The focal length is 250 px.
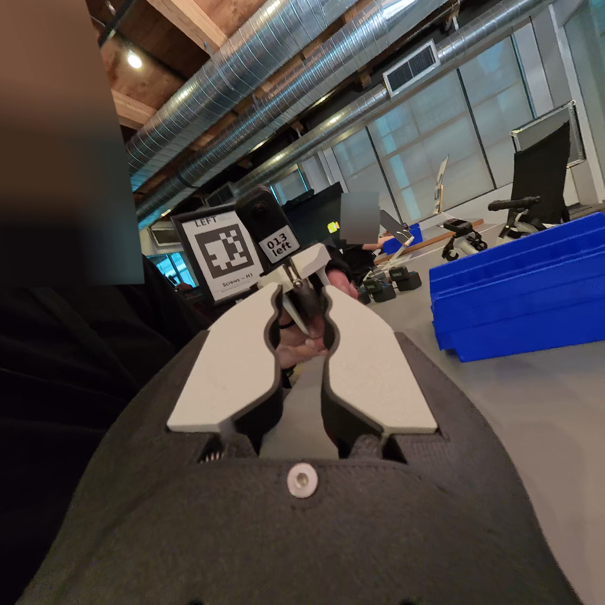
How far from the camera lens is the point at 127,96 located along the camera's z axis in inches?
114.31

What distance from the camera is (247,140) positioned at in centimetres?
340.3

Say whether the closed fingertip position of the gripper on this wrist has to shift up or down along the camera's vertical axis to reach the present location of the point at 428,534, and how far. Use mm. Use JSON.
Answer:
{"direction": "down", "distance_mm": 47}

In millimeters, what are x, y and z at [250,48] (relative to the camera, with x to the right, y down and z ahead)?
(-481, -2322, 2325)

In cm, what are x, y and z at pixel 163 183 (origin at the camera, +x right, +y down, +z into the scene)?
(-212.6, -180.9, 387.0)

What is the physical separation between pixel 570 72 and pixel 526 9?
1007 millimetres

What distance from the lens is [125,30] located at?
228.6 centimetres

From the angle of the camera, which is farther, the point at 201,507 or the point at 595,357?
the point at 595,357

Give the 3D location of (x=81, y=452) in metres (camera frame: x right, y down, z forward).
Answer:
(-0.184, 0.124, 0.211)

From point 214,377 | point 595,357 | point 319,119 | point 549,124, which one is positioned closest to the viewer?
point 214,377

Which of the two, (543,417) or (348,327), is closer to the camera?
(348,327)

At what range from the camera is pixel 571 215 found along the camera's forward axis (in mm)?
3688

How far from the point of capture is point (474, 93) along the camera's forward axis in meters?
4.063

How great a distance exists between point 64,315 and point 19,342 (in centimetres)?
3.6

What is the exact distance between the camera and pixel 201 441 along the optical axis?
2.39 inches

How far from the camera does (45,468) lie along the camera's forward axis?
0.190m

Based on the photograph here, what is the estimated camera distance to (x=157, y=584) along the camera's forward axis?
3.8 centimetres

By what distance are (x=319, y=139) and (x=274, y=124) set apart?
126.2 centimetres

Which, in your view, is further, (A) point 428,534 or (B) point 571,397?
(B) point 571,397

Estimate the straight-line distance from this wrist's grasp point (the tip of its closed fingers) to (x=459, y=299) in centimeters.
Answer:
25.6

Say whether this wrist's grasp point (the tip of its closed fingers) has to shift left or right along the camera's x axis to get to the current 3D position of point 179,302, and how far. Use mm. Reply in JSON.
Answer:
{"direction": "left", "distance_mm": 186}

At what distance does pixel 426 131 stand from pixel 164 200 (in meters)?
4.567

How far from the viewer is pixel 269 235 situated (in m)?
0.285

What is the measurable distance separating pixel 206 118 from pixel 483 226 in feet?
9.776

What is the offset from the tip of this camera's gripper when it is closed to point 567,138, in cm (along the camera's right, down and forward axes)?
(91.8, -56.0, 73.6)

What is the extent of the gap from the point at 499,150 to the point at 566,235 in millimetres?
5235

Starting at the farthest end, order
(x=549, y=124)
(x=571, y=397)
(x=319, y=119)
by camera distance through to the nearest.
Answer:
(x=319, y=119) → (x=549, y=124) → (x=571, y=397)
